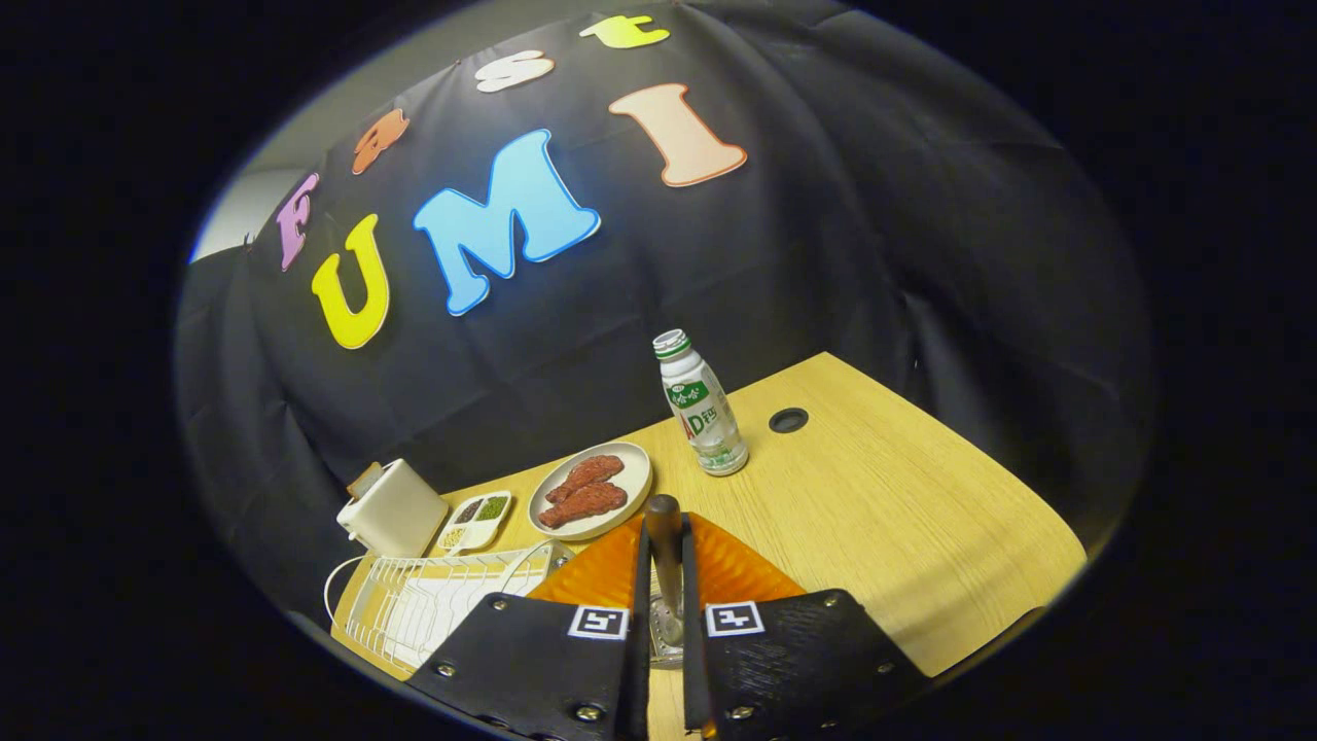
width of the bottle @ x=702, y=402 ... 5.8 cm
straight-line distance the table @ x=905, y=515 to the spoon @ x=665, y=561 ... 22.4 cm
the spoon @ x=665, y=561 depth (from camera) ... 11.9 cm
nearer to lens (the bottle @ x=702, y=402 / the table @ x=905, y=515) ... the table
